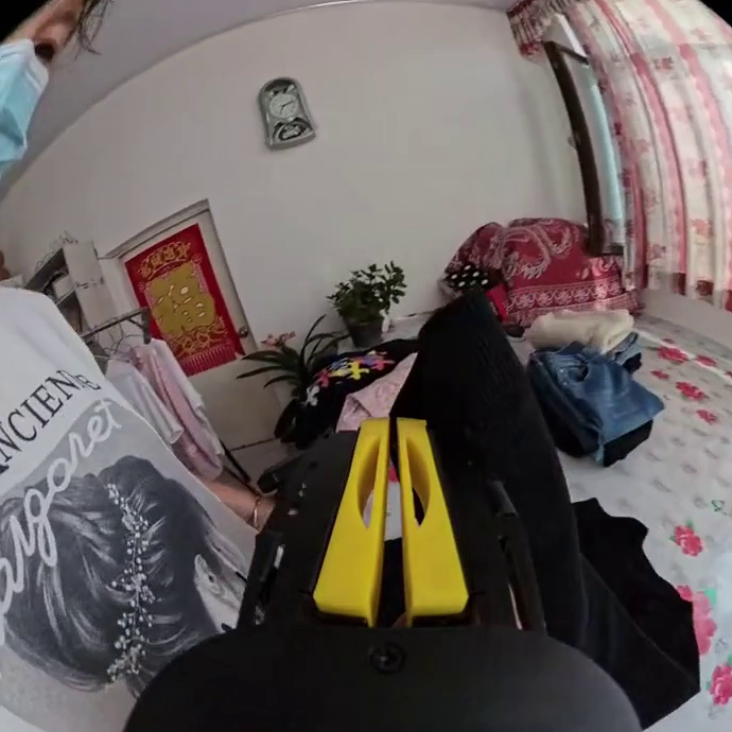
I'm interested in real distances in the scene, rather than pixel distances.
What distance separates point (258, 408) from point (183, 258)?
4.428ft

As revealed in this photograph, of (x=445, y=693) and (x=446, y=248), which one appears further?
(x=446, y=248)

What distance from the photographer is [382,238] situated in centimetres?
205.9

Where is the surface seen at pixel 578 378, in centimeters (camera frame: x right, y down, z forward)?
(57.3, 0.8, 68.7)

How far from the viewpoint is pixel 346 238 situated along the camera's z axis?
2.03m

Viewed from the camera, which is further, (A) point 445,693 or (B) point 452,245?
(B) point 452,245

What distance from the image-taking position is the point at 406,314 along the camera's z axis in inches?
87.07

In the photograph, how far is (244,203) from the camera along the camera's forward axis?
1880 millimetres

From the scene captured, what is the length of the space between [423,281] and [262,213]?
124.0 centimetres

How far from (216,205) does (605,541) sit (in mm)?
2592

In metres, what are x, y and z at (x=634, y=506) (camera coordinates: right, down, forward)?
(0.620, 0.284, 0.453)

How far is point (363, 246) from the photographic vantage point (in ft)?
6.77

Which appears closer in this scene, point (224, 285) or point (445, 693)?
point (445, 693)

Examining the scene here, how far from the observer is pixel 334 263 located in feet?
6.82

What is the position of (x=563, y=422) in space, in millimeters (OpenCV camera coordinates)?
(541, 132, 695)

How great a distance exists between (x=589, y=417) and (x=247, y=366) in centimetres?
224.0

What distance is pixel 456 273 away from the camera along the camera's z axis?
6.541 ft

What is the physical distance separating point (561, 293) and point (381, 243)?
1241 mm

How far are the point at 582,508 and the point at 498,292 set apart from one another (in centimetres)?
144.5

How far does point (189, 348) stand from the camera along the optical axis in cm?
222.8

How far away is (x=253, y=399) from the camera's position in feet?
7.75
